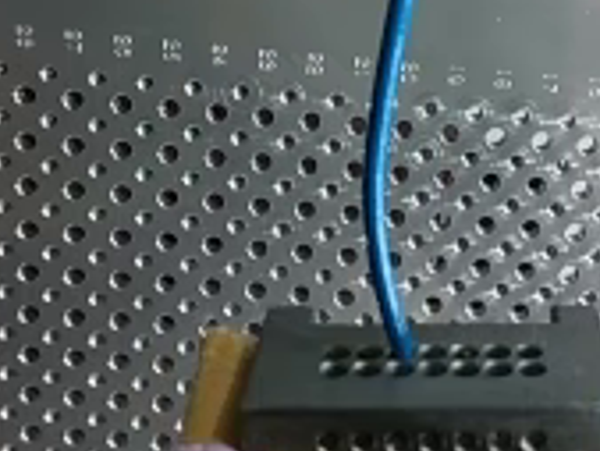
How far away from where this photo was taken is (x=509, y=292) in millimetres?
473

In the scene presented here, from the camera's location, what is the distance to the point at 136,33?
45.3 cm

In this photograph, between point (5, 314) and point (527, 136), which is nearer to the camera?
point (527, 136)

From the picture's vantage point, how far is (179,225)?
18.81 inches

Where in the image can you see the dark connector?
[431,413]

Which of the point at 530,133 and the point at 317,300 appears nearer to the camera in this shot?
the point at 530,133

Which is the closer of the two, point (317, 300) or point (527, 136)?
point (527, 136)

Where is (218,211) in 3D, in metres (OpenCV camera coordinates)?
(-0.035, -0.006, 0.474)

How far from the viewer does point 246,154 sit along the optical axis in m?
0.464

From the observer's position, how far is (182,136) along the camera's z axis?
0.465 m

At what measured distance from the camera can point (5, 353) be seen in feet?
1.658

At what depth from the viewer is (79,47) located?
45.7cm

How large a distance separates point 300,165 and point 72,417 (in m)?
0.162

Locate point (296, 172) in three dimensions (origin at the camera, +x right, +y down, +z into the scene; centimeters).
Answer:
(-0.1, -2.3, 46.4)

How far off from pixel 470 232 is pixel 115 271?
15.9 cm

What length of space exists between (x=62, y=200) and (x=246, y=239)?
8.1 centimetres

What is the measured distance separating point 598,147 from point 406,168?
83mm

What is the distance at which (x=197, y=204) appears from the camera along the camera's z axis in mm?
474
